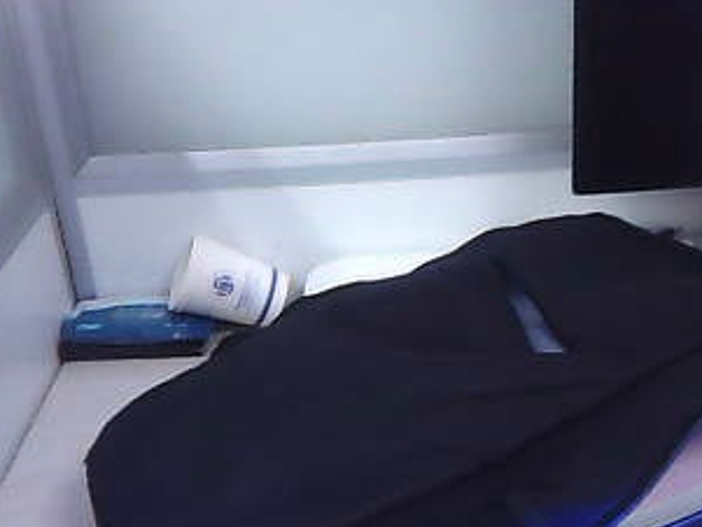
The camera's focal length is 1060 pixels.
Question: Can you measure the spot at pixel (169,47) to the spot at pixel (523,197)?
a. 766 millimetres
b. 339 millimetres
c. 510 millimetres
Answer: b. 339 millimetres

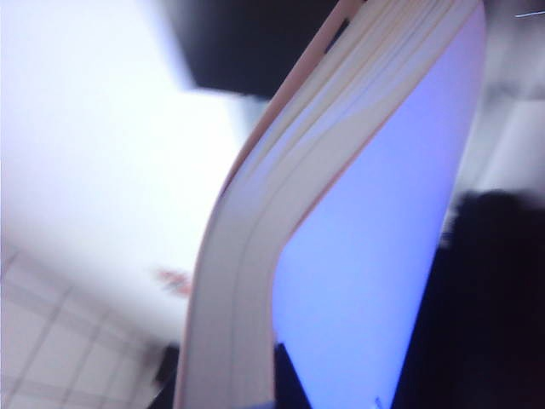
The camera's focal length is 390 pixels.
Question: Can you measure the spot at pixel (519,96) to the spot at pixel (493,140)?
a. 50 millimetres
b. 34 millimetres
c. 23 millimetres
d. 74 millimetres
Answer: d. 74 millimetres

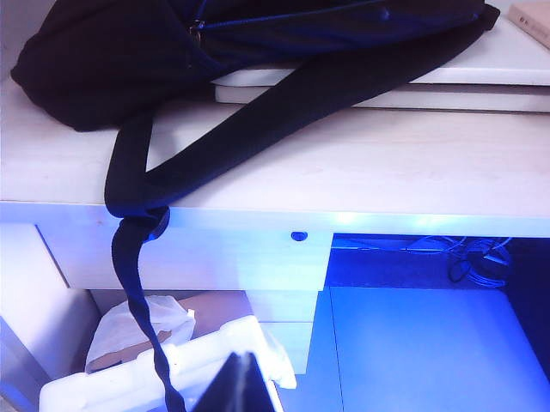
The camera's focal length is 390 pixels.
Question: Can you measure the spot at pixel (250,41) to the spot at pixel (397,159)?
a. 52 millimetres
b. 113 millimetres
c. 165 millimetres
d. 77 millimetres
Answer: c. 165 millimetres

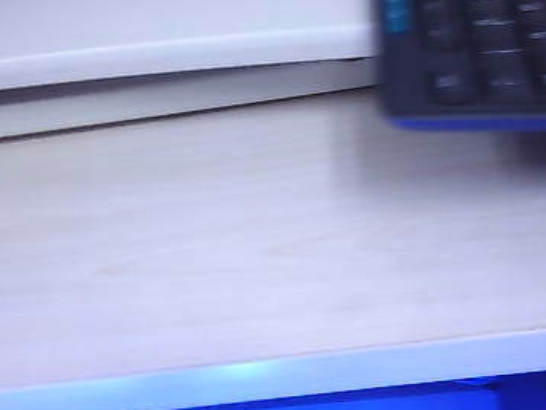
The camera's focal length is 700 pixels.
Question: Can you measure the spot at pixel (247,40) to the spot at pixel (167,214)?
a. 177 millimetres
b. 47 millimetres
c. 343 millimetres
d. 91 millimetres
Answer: d. 91 millimetres

